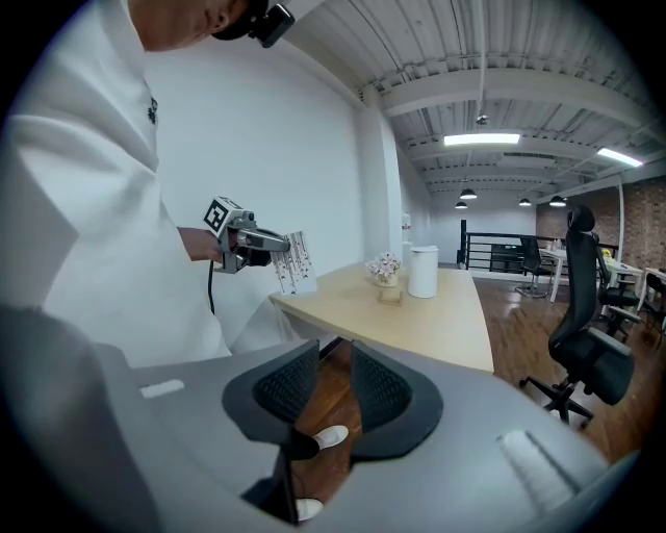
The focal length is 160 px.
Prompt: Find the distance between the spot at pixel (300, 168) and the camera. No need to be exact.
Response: The camera is 94 cm from the spot at pixel (300, 168).

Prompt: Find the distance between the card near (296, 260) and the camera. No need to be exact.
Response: The camera is 32 cm from the card near (296, 260).

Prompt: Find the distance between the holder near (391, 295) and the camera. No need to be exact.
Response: The camera is 72 cm from the holder near (391, 295).

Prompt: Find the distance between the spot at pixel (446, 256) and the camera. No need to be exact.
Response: The camera is 462 cm from the spot at pixel (446, 256).

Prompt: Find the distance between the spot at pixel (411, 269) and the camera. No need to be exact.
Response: The camera is 70 cm from the spot at pixel (411, 269).

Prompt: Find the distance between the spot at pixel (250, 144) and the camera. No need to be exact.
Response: The camera is 66 cm from the spot at pixel (250, 144).

